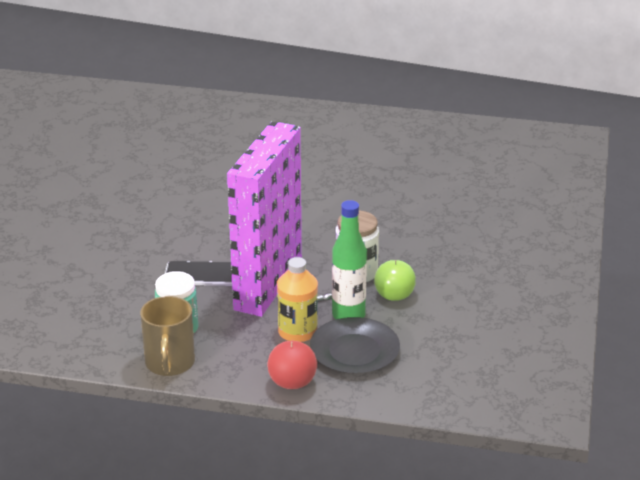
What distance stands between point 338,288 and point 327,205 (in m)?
0.395

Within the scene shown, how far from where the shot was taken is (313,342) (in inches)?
92.56

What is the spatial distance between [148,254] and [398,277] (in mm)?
501

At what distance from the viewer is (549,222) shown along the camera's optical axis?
2695 mm

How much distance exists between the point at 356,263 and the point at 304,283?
10.0cm

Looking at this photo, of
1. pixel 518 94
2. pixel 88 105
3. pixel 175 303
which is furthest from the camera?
pixel 518 94

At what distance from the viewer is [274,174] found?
2.349 meters

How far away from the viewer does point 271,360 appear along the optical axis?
2242mm

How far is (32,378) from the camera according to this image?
2.310 meters

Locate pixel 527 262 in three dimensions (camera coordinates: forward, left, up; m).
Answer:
(2.579, -0.395, -0.043)

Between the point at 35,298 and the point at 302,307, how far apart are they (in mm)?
513

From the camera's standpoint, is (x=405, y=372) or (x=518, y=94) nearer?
(x=405, y=372)

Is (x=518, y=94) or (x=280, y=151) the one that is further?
(x=518, y=94)

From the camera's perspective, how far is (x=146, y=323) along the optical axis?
2.252 metres

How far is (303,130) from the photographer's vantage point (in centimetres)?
300.8

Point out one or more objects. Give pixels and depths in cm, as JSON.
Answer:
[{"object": "mug", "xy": [168, 335], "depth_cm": 225.1}, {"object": "phone", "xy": [204, 272], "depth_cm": 253.8}]

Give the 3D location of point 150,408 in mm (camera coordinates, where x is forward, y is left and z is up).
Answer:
(3270, 409, -406)

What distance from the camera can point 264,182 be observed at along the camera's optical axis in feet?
7.580
